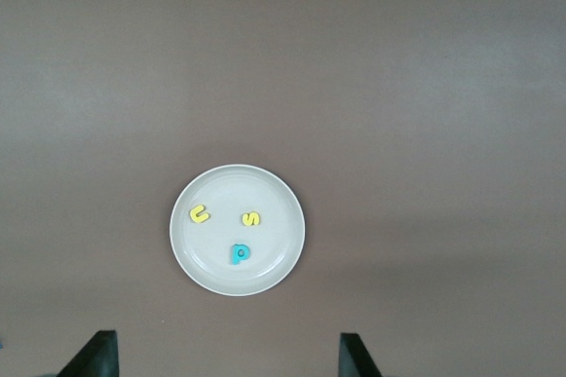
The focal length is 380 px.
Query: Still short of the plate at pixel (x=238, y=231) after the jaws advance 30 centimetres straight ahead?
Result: Yes
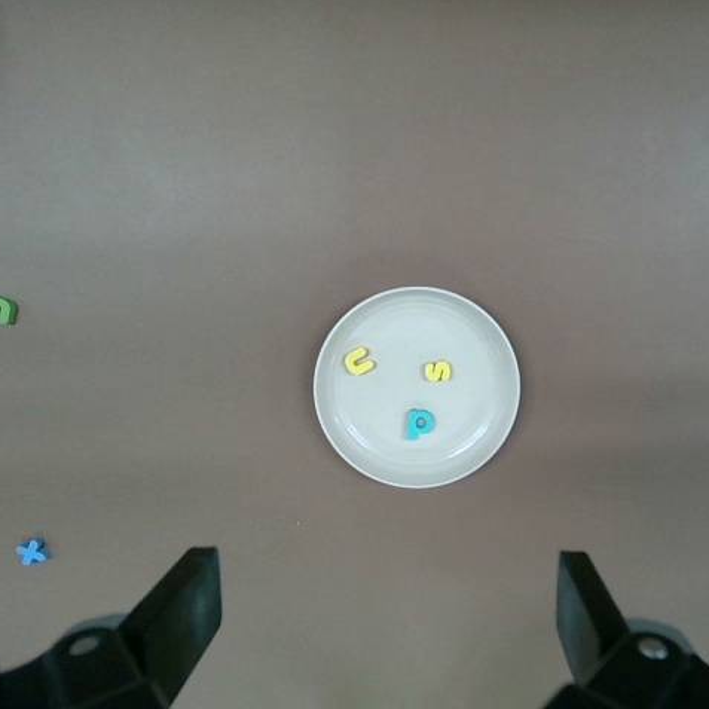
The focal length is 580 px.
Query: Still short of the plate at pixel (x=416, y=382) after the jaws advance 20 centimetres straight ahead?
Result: Yes
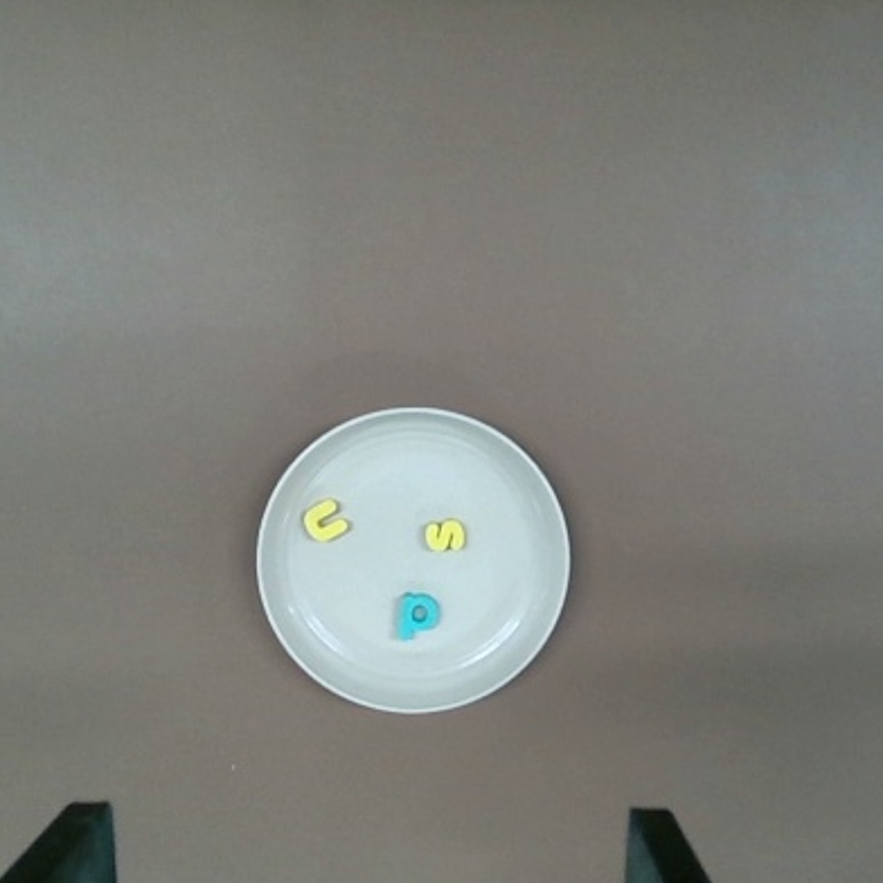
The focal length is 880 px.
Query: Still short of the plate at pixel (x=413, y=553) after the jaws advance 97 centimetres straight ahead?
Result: No
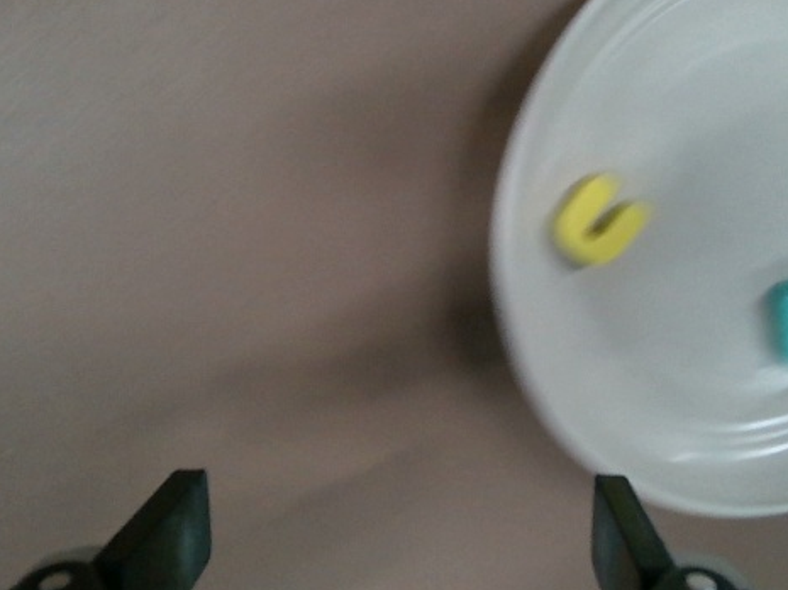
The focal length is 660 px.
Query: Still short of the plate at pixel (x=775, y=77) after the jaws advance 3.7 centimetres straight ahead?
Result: Yes
